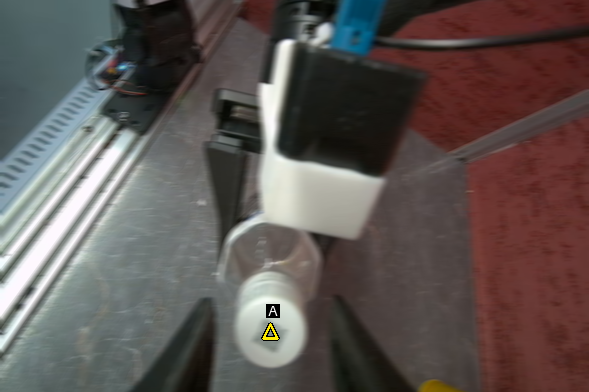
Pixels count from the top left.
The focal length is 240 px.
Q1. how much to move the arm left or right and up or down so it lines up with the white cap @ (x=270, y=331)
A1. 0.0 cm left, 0.5 cm down

